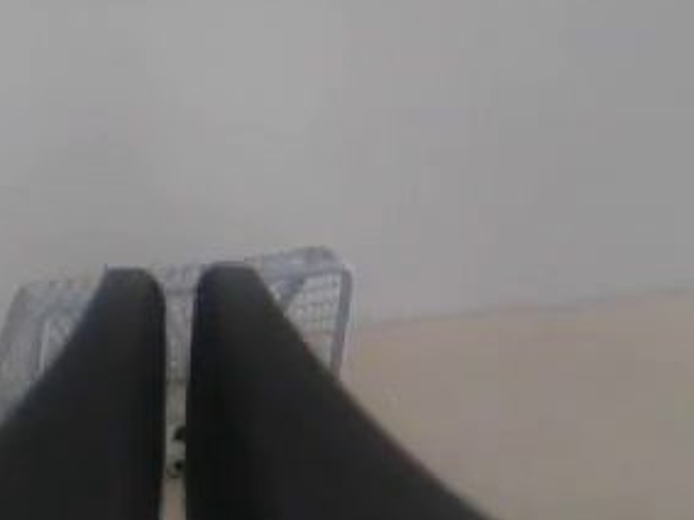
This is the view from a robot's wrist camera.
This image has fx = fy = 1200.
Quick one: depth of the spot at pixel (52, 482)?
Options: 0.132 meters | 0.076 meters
0.076 meters

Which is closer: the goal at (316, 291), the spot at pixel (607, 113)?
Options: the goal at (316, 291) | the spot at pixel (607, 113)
the goal at (316, 291)

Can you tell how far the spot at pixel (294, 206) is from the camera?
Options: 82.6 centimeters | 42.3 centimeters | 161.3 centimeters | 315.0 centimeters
82.6 centimeters

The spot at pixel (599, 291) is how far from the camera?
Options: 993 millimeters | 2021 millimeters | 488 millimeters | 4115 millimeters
993 millimeters

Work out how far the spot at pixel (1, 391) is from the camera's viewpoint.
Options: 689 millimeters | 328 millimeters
689 millimeters

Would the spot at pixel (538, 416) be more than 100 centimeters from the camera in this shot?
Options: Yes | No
No

